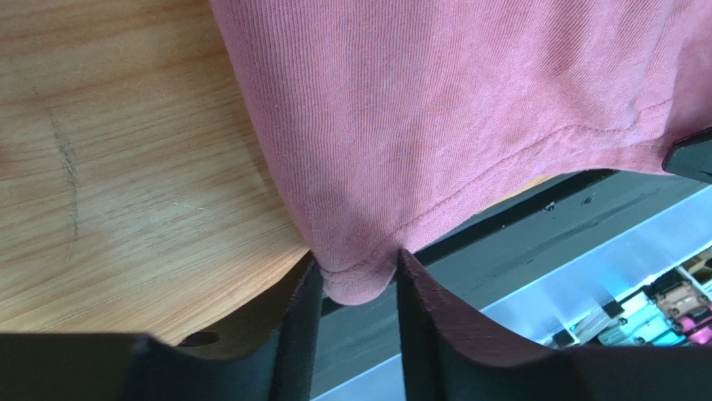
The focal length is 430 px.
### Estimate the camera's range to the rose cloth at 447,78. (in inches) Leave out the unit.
4

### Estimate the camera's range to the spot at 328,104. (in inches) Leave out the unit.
4

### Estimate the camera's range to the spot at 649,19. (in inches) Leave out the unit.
4

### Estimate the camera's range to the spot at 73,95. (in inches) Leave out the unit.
3

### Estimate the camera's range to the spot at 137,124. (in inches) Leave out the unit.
4

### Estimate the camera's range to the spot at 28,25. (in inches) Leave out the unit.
3

